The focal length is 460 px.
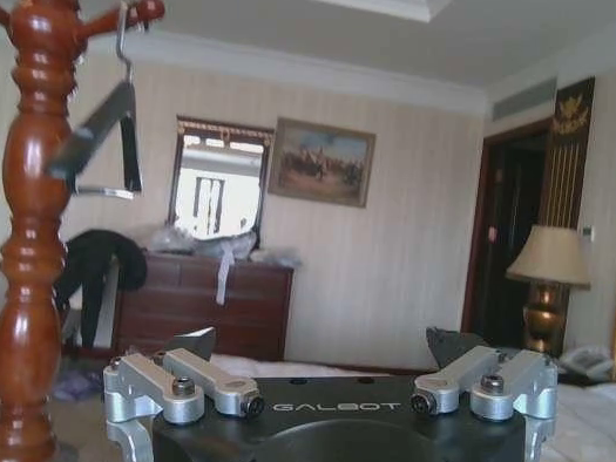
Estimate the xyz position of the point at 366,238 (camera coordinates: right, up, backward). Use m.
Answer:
(0.485, -0.064, -3.854)

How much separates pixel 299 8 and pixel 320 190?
139.3 centimetres

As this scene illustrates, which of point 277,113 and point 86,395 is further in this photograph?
point 277,113

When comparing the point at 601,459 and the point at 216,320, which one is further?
the point at 216,320

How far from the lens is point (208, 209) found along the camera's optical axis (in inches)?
140.25

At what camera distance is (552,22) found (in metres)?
2.73

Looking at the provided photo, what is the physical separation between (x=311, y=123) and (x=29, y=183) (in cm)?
331.3

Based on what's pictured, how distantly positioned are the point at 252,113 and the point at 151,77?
2.662 ft

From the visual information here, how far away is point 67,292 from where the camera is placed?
105.53 inches

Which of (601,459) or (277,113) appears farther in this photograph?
(277,113)

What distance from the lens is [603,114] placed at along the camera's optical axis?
2.73m

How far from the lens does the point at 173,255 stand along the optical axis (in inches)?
122.52

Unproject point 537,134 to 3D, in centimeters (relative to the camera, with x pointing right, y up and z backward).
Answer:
(164.5, 69.3, -333.0)

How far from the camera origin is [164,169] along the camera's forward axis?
3540 mm

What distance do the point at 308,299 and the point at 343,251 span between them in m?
0.49

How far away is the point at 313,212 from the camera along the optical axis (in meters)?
3.77

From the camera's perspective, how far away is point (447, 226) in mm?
3979
